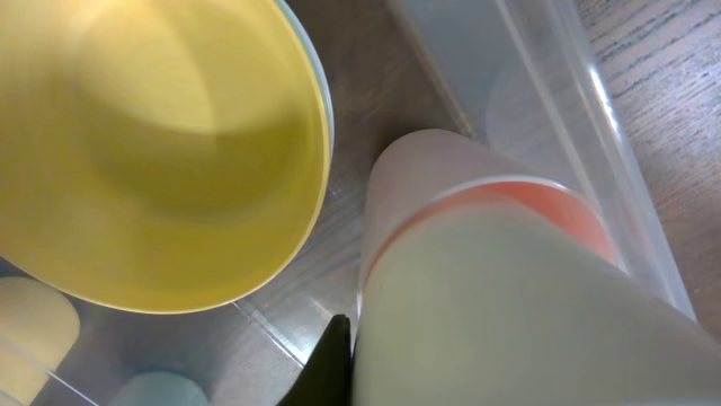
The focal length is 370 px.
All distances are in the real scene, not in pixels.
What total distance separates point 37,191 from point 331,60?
122 millimetres

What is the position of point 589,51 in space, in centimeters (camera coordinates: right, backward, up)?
(10.3, -16.3, 6.9)

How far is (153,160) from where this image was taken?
0.484 ft

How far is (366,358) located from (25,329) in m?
0.21

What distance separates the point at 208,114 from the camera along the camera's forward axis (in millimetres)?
145

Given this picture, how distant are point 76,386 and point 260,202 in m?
0.22

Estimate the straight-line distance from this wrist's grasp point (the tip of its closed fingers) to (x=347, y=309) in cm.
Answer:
12.9

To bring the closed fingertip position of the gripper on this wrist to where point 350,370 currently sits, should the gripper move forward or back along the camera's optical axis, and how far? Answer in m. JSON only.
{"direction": "back", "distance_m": 0.022}

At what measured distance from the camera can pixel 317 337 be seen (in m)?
0.23

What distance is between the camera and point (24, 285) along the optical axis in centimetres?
20.2

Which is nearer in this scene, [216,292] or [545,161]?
[216,292]

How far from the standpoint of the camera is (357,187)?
0.19 meters

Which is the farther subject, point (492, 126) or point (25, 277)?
point (25, 277)

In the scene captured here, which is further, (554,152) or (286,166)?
(554,152)

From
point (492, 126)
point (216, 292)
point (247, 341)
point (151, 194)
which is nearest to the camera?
point (216, 292)

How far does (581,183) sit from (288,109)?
0.15 meters

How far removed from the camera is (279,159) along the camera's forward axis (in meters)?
0.14

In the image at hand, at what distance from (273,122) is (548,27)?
126 mm

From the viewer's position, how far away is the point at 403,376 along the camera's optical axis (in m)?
0.06

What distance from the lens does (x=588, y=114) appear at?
0.17 metres

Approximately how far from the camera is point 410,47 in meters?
0.16

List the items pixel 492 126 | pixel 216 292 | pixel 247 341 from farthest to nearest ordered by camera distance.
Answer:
pixel 247 341 > pixel 492 126 > pixel 216 292

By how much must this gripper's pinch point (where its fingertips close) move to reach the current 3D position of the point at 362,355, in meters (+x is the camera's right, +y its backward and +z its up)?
(0.001, 0.024, 0.004)

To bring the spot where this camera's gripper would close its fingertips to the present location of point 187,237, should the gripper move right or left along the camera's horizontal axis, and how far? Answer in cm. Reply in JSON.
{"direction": "left", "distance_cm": 6.8}

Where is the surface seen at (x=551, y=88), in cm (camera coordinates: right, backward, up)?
(8.9, -17.0, 5.4)

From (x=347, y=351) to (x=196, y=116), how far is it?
113 mm

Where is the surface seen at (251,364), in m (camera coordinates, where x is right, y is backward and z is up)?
(-0.072, -0.238, -0.105)
